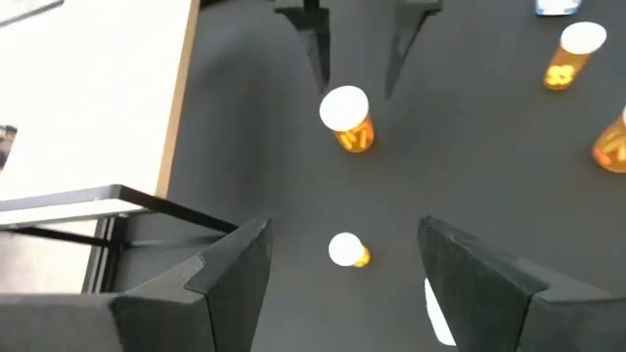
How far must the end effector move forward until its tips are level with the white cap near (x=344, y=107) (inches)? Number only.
8.2
